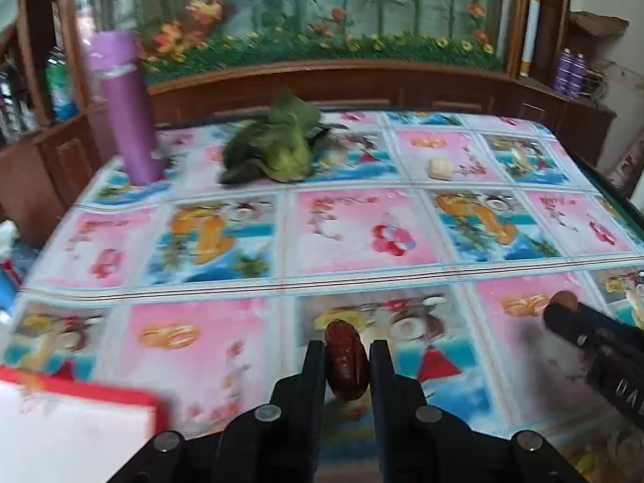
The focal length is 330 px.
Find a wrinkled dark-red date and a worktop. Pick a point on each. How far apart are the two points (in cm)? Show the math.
Wrinkled dark-red date: at (345, 358), depth: about 11.6 cm
Worktop: at (358, 231), depth: about 31.0 cm
Offset across the image: about 6.8 cm
Depth offset = 31.0 - 11.6 = 19.4 cm
Straight-line distance = sqrt(offset across the image^2 + depth offset^2) = sqrt(6.8^2 + 19.4^2) = 20.6 cm
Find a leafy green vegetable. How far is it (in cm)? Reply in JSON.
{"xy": [278, 139], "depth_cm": 32.5}
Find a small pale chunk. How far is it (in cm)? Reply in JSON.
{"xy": [441, 167], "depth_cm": 37.7}
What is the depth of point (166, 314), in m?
0.236
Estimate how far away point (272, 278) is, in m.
0.266
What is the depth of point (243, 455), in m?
0.062
